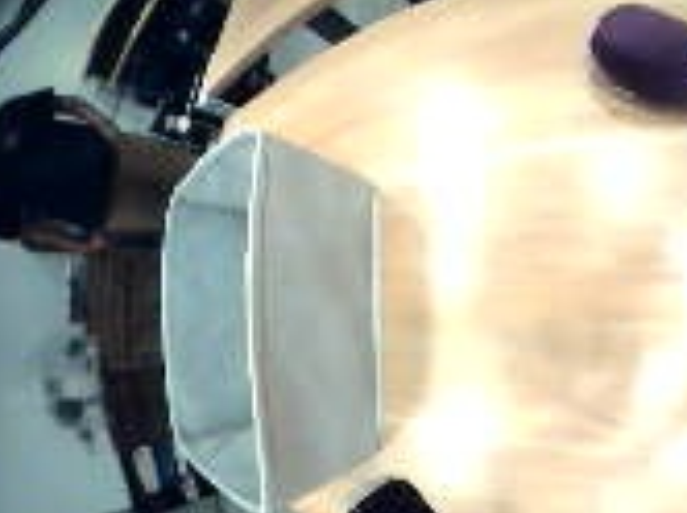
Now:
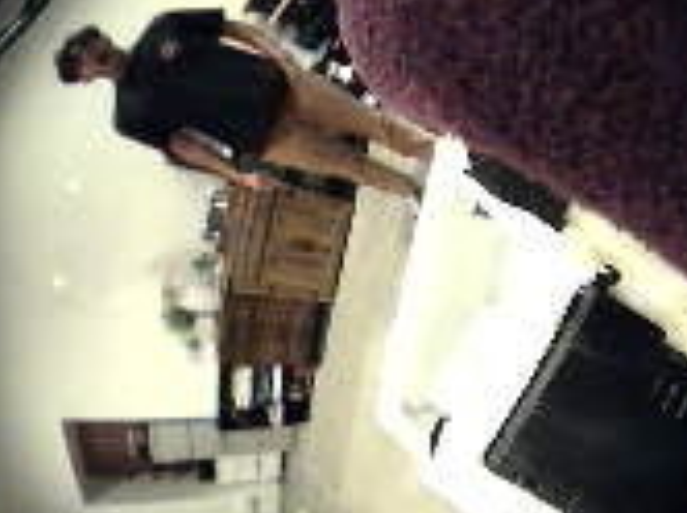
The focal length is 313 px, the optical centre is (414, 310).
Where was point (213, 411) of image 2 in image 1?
[126, 502]
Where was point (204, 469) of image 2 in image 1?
out of view
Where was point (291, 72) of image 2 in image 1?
[115, 139]
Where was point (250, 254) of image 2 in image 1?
[117, 327]
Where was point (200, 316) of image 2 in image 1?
[85, 404]
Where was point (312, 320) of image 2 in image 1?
hidden
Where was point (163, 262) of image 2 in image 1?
[37, 355]
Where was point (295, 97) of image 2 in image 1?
[120, 163]
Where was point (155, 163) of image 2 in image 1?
[16, 251]
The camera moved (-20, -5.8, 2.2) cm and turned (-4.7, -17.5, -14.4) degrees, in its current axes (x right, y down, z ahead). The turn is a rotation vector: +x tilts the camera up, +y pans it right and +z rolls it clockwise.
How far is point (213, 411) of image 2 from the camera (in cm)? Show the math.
Same point in image 1: (126, 502)
Lens distortion: too large to triangulate
Estimated depth ~ 222.8 cm
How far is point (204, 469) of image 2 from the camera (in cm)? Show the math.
Same point in image 1: out of view, so can't triangulate
Estimated depth ~ 247.0 cm
